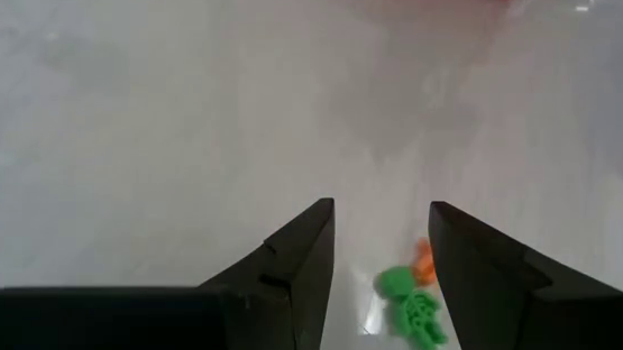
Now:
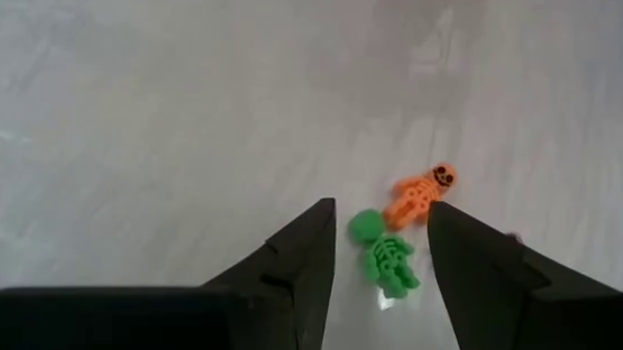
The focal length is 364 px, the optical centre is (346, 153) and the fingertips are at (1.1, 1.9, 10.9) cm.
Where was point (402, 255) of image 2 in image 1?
[431, 310]
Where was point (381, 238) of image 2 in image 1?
[411, 294]
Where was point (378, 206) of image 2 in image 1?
[405, 260]
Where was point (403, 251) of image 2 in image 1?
[432, 307]
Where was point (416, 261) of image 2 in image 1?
[443, 316]
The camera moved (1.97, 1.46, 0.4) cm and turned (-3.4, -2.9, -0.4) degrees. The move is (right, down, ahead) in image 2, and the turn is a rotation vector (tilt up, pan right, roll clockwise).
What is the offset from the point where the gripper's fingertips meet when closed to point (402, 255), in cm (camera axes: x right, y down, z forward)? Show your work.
Same point in image 1: (431, 310)
Lens distortion: small
Without the rotation = (431, 310) rotated by (3.4, 2.9, 0.4) degrees = (447, 287)
Shift in x = 447 - 402 = 45 px
Pixels from centre = 447 - 346 = 101 px
Depth = (focal length × move right - pixels from centre × move ahead) / shift = (364 × 1.97 - 101 × 0.4) / 45 = (717.08 - 40.4) / 45 = 676.68 / 45 = 15.0 cm
Right of the camera = (x - centre x) × depth / focal length = (402 - 346) × 15.0 / 364 = 2.3 cm
Down from the camera = (y - centre y) × depth / focal length = (255 - 153) × 15.0 / 364 = 4.2 cm
Offset = (right, down, depth) - fingertips = (2.3, 4.2, 15.0) - (1.1, 1.9, 10.9) = (1.2, 2.3, 4.1) cm
Is that point where the fingertips would close? no
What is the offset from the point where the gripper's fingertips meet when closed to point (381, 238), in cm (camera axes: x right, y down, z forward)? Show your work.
Same point in image 1: (411, 294)
Lens distortion: small
Without the rotation = (411, 294) rotated by (3.4, 2.9, 0.4) degrees = (428, 271)
Shift in x = 428 - 381 = 47 px
Pixels from centre = 428 - 346 = 82 px
Depth = (focal length × move right - pixels from centre × move ahead) / shift = (364 × 1.97 - 82 × 0.4) / 47 = (717.08 - 32.8) / 47 = 684.28 / 47 = 14.6 cm
Right of the camera = (x - centre x) × depth / focal length = (381 - 346) × 14.6 / 364 = 1.4 cm
Down from the camera = (y - centre y) × depth / focal length = (238 - 153) × 14.6 / 364 = 3.4 cm
Offset = (right, down, depth) - fingertips = (1.4, 3.4, 14.6) - (1.1, 1.9, 10.9) = (0.3, 1.5, 3.7) cm
Is that point where the fingertips would close? no
